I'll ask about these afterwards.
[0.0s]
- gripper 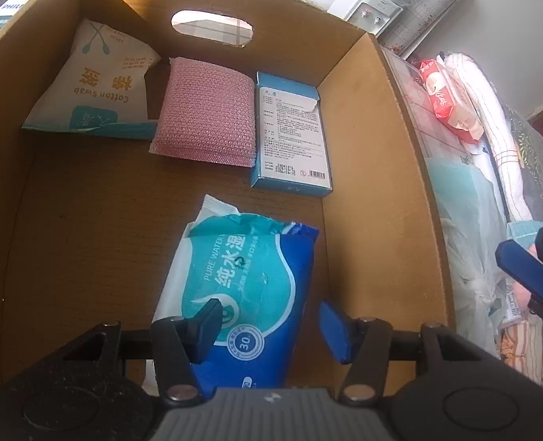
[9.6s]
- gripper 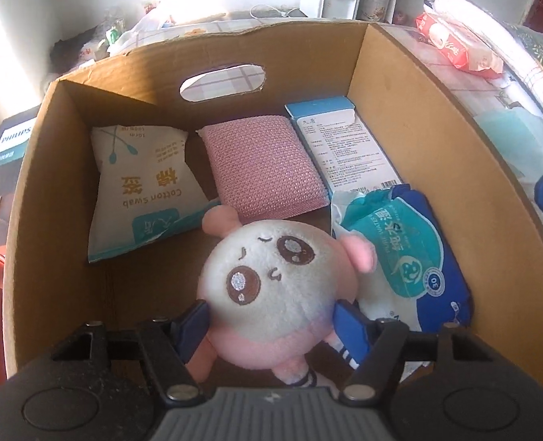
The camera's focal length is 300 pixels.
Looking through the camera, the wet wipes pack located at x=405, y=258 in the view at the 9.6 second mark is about nineteen centimetres away.
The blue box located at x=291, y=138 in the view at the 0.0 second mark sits twenty-seven centimetres from the camera.
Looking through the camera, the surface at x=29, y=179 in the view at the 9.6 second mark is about thirteen centimetres away.
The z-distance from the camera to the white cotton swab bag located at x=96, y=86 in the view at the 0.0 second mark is nineteen centimetres.
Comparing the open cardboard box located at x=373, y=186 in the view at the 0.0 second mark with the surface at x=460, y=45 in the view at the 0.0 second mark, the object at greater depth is the surface at x=460, y=45 in the view at the 0.0 second mark.
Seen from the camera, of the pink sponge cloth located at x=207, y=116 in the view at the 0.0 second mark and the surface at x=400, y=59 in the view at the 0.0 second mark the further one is the surface at x=400, y=59 in the view at the 0.0 second mark.
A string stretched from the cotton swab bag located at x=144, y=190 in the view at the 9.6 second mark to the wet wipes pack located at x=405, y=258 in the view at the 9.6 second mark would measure nineteen centimetres.
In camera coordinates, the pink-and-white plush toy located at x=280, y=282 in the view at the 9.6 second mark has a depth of thirteen centimetres.
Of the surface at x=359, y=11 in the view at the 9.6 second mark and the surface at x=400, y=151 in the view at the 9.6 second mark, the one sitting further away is the surface at x=359, y=11 in the view at the 9.6 second mark.
